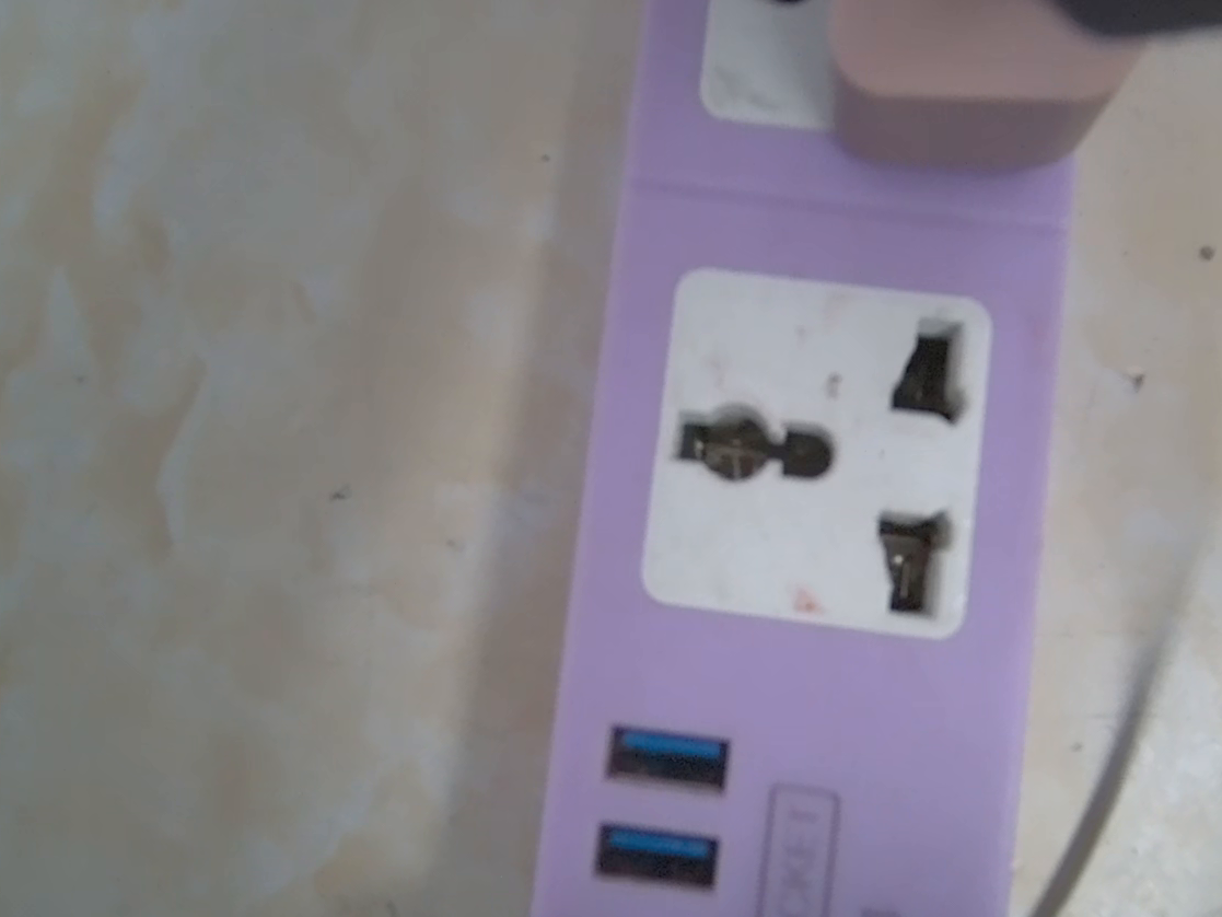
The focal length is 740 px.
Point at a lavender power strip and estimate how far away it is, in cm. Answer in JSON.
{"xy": [792, 706], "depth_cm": 6.9}
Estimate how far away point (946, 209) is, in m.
0.071
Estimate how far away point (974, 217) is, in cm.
7.1
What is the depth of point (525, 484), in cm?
9.9
